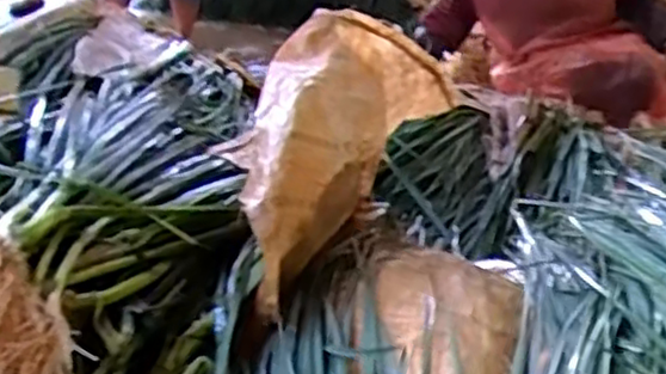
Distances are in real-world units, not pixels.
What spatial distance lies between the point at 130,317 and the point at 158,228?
0.11m

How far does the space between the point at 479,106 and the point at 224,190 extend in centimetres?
89.4

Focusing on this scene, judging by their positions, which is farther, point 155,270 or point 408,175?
point 408,175

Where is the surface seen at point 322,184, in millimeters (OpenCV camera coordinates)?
(-11, -2, 859)

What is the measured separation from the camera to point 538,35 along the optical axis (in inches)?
83.08

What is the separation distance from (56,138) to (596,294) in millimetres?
560

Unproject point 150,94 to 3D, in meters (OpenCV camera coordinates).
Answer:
(-0.231, -0.116, 1.020)

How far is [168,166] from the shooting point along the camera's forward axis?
867 millimetres

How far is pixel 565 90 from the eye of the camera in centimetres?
184.4

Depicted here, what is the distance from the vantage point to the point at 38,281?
0.60 m

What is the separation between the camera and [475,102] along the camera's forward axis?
1.68 meters

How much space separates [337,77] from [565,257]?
0.34 meters

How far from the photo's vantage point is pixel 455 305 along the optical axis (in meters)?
0.76

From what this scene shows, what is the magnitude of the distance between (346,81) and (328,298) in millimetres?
289

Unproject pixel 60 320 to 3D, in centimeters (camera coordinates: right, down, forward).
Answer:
(-19.8, 9.7, 57.9)

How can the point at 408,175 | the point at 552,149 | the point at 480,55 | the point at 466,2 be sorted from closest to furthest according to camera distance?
1. the point at 408,175
2. the point at 552,149
3. the point at 466,2
4. the point at 480,55

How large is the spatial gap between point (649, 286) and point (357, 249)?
0.30 meters

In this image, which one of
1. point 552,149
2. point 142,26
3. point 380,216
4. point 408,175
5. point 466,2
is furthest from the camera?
point 466,2

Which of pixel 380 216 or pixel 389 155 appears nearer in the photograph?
pixel 380 216

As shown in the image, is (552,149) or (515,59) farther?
(515,59)

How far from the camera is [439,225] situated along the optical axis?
1.35 meters

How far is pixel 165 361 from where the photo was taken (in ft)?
2.20

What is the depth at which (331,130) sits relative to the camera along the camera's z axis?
34.90 inches
